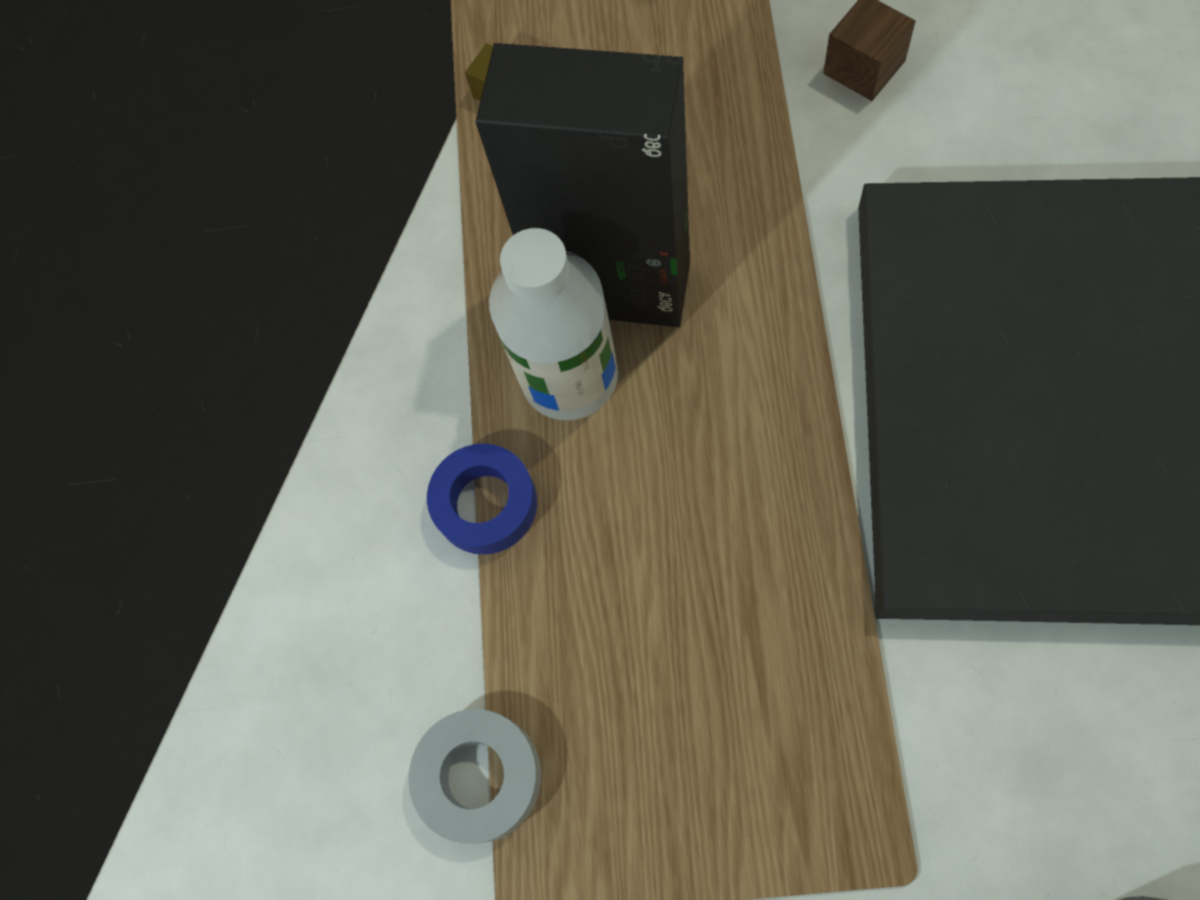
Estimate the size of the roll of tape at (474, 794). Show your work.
True size ≈ 6.3 cm
Edge pixels: (474, 709), (474, 843)
Apparent size = 843 - 709 = 134 px
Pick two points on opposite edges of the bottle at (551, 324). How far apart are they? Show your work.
True size ≈ 5.2 cm
Edge pixels: (503, 344), (604, 303)
Apparent size = sqrt((604 - 503)^2 + (344 - 303)^2) = 109 px
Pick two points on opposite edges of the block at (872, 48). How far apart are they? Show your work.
True size ≈ 4.7 cm
Edge pixels: (835, 27), (901, 65)
Apparent size = sqrt((901 - 835)^2 + (65 - 27)^2) = 76 px
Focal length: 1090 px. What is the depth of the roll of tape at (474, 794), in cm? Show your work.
Depth = focal length * true size / apparent size = 1090 * 6.3 / 134 = 51.2 cm
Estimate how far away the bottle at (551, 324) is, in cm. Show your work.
Depth = focal length * true size / apparent size = 1090 * 5.2 / 109 = 52.0 cm
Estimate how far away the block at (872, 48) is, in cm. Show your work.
Depth = focal length * true size / apparent size = 1090 * 4.7 / 76 = 67.4 cm
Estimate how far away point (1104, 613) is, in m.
0.526
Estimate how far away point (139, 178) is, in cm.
158.2
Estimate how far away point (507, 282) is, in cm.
49.9
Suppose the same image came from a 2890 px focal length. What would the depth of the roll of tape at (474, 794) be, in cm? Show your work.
Depth = focal length * true size / apparent size = 2890 * 6.3 / 134 = 135.9 cm
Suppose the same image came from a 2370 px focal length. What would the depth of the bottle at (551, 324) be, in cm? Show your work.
Depth = focal length * true size / apparent size = 2370 * 5.2 / 109 = 113.1 cm
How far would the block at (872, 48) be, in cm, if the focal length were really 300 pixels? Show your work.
Depth = focal length * true size / apparent size = 300 * 4.7 / 76 = 18.6 cm
